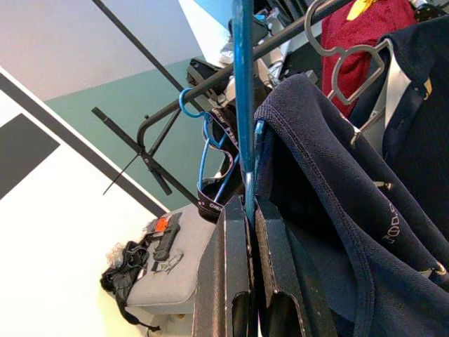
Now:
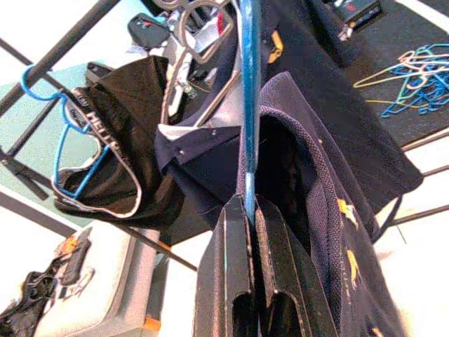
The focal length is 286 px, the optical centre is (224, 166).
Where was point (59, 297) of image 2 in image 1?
[152, 269]
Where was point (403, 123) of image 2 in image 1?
out of view
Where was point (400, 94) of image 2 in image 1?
out of view
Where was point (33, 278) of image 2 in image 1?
[131, 247]
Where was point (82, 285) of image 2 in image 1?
[171, 264]
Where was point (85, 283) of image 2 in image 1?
[174, 263]
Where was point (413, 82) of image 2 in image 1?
out of view
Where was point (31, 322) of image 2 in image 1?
[128, 284]
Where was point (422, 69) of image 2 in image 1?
out of view
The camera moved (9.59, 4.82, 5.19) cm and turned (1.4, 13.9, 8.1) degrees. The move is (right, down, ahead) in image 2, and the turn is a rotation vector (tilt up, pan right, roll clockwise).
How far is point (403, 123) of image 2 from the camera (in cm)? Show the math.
Same point in image 1: out of view, so can't triangulate
Depth ≈ 108.3 cm
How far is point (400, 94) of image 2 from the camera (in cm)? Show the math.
Same point in image 1: out of view, so can't triangulate
Depth ≈ 116.3 cm
